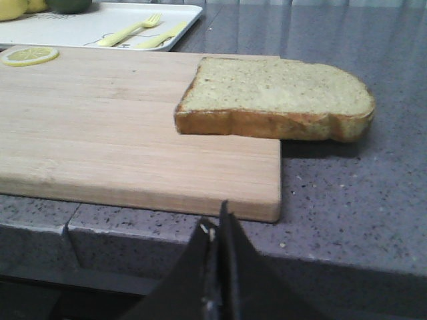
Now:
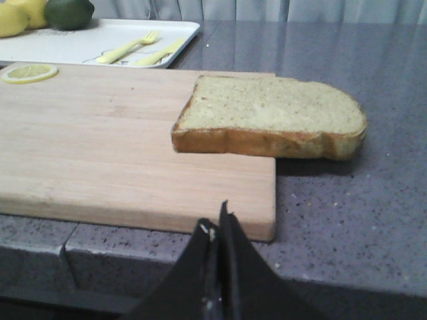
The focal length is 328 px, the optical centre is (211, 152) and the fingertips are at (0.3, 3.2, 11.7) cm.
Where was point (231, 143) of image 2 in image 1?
[236, 124]
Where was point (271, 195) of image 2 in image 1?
[277, 176]
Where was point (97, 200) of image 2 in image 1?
[99, 180]
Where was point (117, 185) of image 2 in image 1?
[120, 166]
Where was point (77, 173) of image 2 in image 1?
[79, 154]
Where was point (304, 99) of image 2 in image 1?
[310, 81]
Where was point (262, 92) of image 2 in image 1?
[267, 74]
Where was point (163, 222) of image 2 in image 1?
[166, 202]
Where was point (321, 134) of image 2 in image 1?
[327, 115]
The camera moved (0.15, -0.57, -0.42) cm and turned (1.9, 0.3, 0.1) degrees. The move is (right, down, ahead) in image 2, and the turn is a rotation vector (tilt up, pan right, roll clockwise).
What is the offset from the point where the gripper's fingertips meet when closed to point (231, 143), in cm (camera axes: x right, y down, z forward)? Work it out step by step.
In image 1: (236, 124)
Lens distortion: small
Without the rotation = (236, 124) rotated by (-1.9, -0.3, -0.1) degrees = (234, 135)
Parallax in y = 135 - 143 = -8 px, too small to triangulate
Estimated depth: about 23.4 cm
Right of the camera = (x - centre x) * depth / focal length = (231 - 211) * 23.4 / 328 = 1.4 cm
Down from the camera = (y - centre y) * depth / focal length = (143 - 152) * 23.4 / 328 = -0.6 cm
Offset = (right, down, depth) - fingertips = (1.4, -0.6, 23.4) - (0.3, 3.2, 11.7) = (1.1, -3.8, 11.7) cm
Would the fingertips close on that exact spot? no
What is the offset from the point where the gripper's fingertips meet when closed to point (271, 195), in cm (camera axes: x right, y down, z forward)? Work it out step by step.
In image 1: (277, 176)
Lens distortion: small
Without the rotation = (277, 176) rotated by (-1.9, -0.3, -0.1) degrees = (275, 187)
Parallax in y = 187 - 195 = -8 px, too small to triangulate
Estimated depth: about 20.0 cm
Right of the camera = (x - centre x) * depth / focal length = (271 - 211) * 20.0 / 328 = 3.7 cm
Down from the camera = (y - centre y) * depth / focal length = (195 - 152) * 20.0 / 328 = 2.6 cm
Offset = (right, down, depth) - fingertips = (3.7, 2.6, 20.0) - (0.3, 3.2, 11.7) = (3.4, -0.6, 8.3) cm
Would the fingertips close on that exact spot? no
